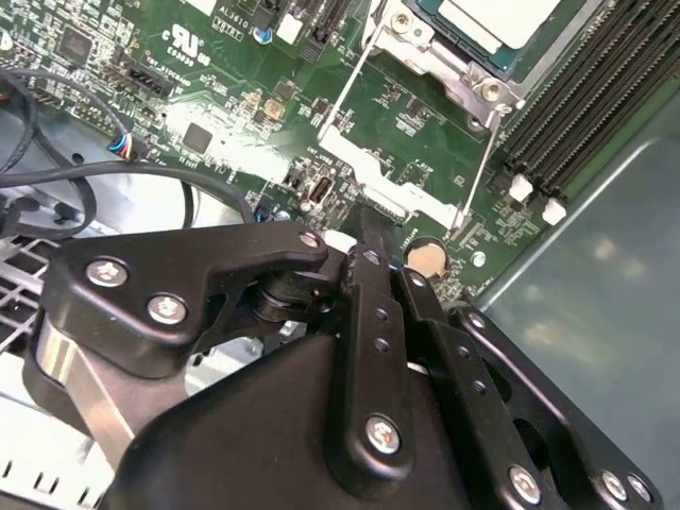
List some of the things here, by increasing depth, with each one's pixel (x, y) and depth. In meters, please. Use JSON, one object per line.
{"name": "metal processor socket lever", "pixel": [391, 398], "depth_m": 0.070}
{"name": "computer processor", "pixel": [488, 56], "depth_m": 0.168}
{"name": "black cable", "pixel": [18, 72], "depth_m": 0.177}
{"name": "black cable", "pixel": [30, 111], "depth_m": 0.179}
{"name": "green circuit board", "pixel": [244, 109], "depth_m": 0.185}
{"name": "black cable", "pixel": [222, 191], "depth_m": 0.190}
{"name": "black cable", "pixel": [189, 210], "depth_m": 0.211}

